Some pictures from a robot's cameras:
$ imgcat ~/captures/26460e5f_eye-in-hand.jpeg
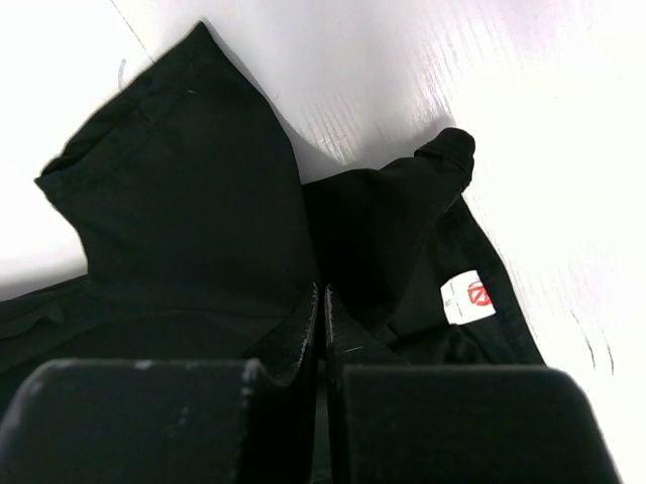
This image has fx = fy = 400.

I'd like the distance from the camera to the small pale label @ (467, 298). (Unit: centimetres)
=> By my estimate, the small pale label @ (467, 298) is 21.2 cm from the camera.
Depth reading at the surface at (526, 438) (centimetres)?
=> The estimated depth of the surface at (526, 438) from the camera is 3.1 cm.
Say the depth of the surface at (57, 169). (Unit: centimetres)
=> Along the camera's viewing axis, the surface at (57, 169) is 21.4 cm out.
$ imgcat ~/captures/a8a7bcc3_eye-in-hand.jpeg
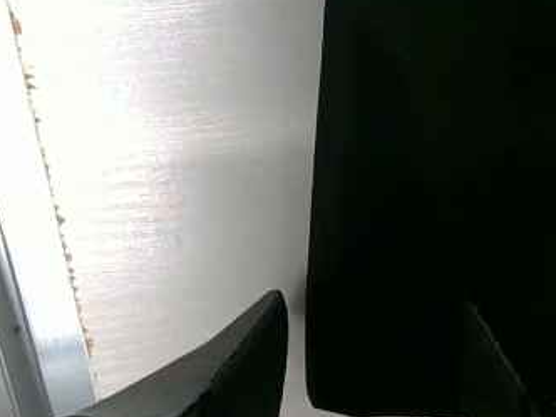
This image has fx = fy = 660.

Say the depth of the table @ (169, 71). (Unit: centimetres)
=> The camera sees the table @ (169, 71) at a depth of 14.3 cm.
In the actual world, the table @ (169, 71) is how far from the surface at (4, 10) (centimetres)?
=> The Euclidean distance from the table @ (169, 71) to the surface at (4, 10) measures 3.4 cm.
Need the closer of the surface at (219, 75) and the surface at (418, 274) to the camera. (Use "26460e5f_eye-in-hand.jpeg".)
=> Comparing how far the surface at (219, 75) and the surface at (418, 274) are from the camera, the nearer is the surface at (219, 75).
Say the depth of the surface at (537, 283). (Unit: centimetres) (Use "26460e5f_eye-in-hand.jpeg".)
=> The distance between the lens and the surface at (537, 283) is 20.3 cm.
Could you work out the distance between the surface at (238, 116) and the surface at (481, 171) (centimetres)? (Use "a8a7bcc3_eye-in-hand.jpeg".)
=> Straight-line distance, the surface at (238, 116) to the surface at (481, 171): 5.4 cm.
